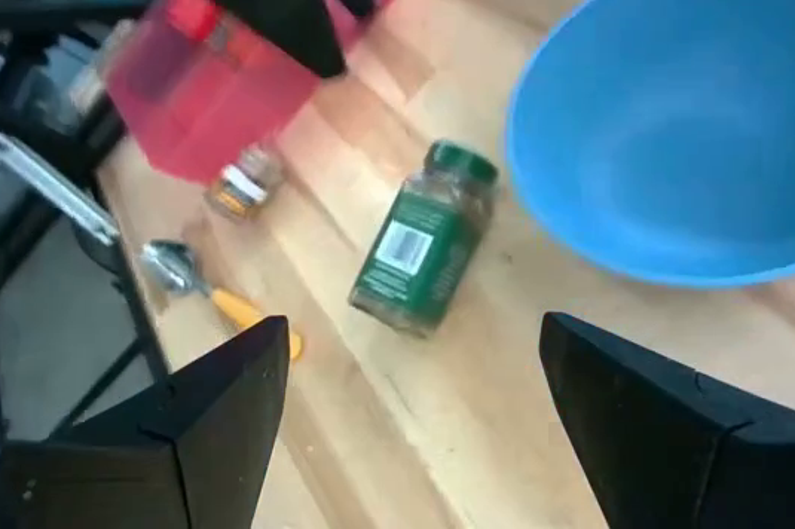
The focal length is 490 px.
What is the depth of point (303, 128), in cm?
40.2
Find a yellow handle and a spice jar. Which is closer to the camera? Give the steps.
Yellow handle: pixel (235, 306), depth ≈ 36.9 cm
Spice jar: pixel (436, 223), depth ≈ 26.5 cm
Depths: 26.5 < 36.9
Closer: spice jar
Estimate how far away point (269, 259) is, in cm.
37.8
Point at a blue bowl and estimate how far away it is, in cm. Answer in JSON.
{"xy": [684, 118], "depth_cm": 24.7}
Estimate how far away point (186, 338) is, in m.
0.40
